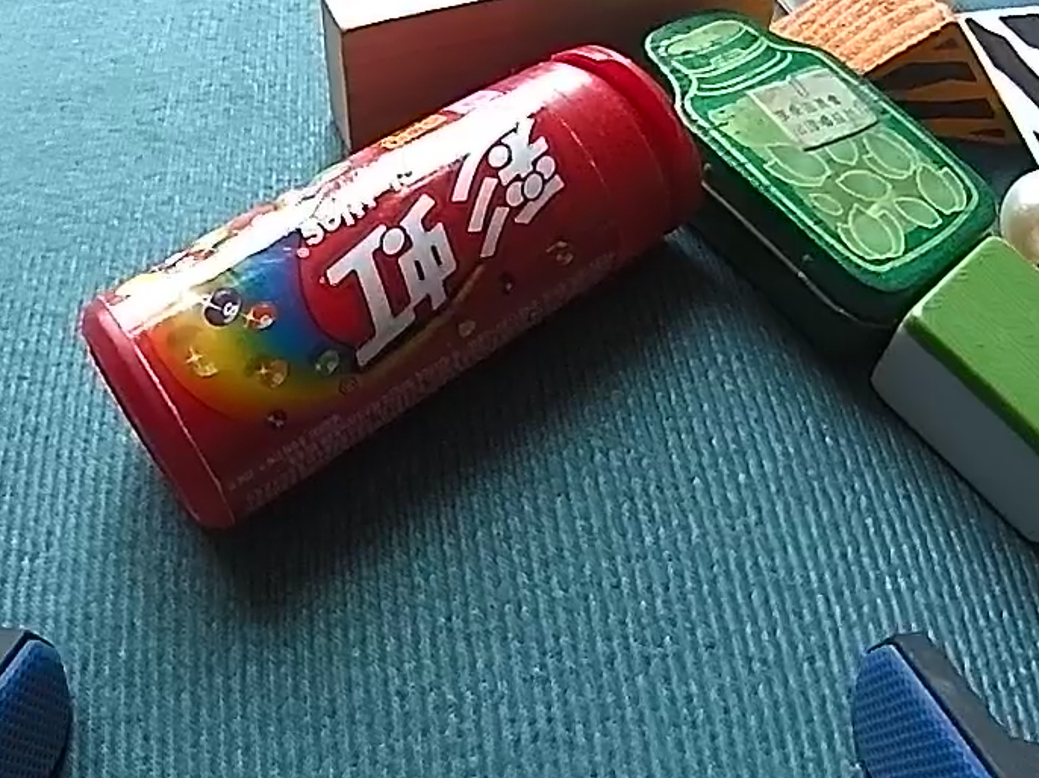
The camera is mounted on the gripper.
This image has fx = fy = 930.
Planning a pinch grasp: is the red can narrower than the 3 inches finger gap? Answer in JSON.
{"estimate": true}
